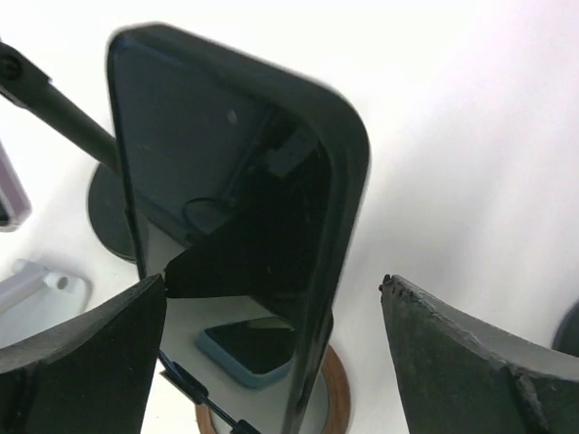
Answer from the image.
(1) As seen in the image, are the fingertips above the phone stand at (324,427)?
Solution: Yes.
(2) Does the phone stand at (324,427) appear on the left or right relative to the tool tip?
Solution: That's right.
